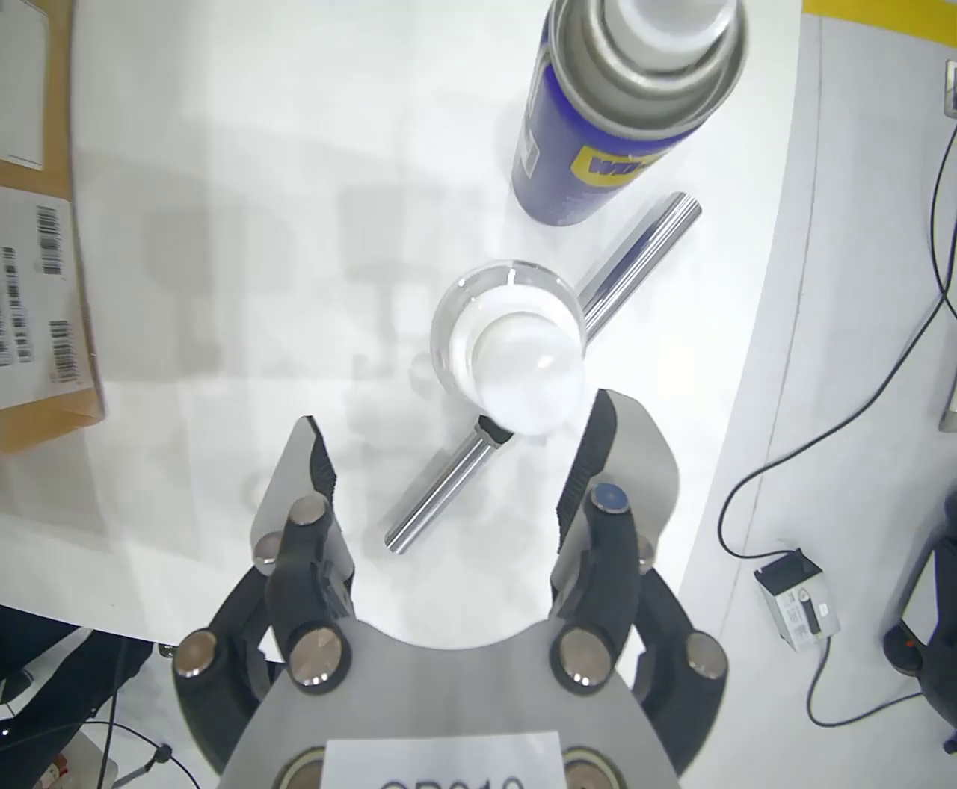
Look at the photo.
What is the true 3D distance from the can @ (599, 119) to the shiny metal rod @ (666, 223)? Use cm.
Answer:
10.2
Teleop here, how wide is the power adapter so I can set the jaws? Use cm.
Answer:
14.0
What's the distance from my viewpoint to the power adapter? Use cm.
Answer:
77.5
